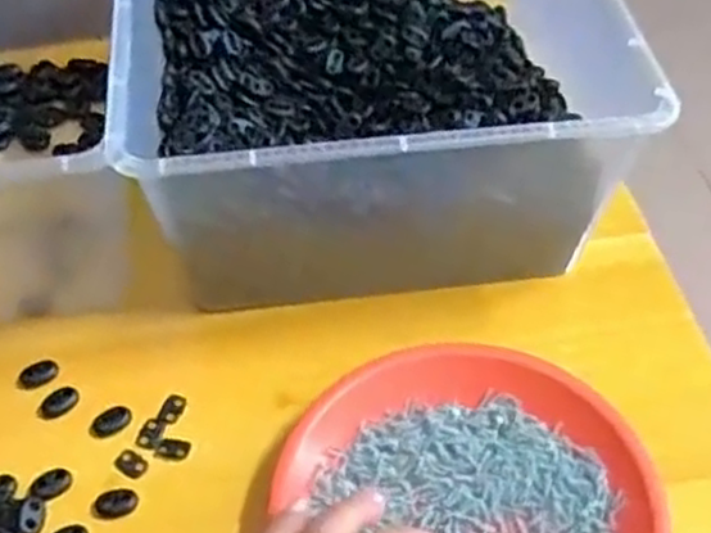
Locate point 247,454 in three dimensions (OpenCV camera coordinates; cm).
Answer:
(-6.0, 10.4, 52.1)

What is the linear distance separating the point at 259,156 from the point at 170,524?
0.650ft

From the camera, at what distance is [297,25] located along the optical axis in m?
0.698

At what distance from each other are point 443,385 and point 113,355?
0.199 meters

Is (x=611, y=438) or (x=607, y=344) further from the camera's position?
(x=607, y=344)

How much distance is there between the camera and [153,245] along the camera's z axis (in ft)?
2.055

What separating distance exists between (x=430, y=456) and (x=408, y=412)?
0.092 ft

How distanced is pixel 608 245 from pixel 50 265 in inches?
14.36

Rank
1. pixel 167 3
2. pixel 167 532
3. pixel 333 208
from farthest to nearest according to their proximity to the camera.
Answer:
pixel 167 3 > pixel 333 208 > pixel 167 532

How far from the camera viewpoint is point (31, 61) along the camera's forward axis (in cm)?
74.8

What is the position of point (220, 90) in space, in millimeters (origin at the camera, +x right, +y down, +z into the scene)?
(-94, -122, 653)

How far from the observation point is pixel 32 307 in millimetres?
605

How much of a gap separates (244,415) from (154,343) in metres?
0.081

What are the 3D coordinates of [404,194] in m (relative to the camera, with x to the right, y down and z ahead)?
(0.029, -0.042, 0.553)

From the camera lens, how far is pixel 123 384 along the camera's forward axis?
552 millimetres

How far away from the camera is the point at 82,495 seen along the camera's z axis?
50.4cm

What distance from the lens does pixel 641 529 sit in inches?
18.52

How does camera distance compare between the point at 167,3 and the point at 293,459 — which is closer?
the point at 293,459

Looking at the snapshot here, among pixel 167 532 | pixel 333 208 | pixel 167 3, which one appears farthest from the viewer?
pixel 167 3

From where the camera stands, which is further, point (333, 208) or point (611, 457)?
point (333, 208)

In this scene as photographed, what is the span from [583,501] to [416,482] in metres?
0.087

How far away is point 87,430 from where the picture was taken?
0.532 m

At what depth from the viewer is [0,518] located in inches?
19.53
